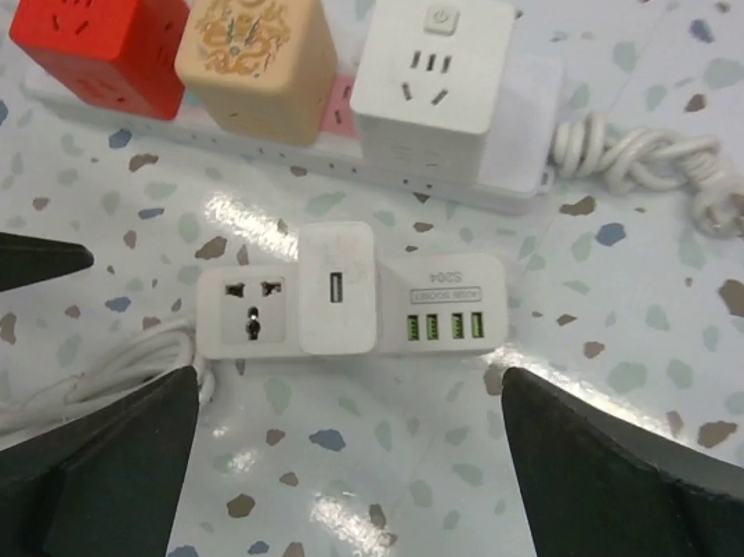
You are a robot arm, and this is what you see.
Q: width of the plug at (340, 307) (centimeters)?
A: 3.1 cm
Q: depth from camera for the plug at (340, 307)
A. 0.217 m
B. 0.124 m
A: A. 0.217 m
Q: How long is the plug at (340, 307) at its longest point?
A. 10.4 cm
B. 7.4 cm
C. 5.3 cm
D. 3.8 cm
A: C. 5.3 cm
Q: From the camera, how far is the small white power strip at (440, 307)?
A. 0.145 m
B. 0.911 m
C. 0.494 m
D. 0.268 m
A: D. 0.268 m
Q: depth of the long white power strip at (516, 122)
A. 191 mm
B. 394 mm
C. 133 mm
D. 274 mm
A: D. 274 mm
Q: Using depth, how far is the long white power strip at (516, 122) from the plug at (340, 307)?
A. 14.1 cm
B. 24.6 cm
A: A. 14.1 cm
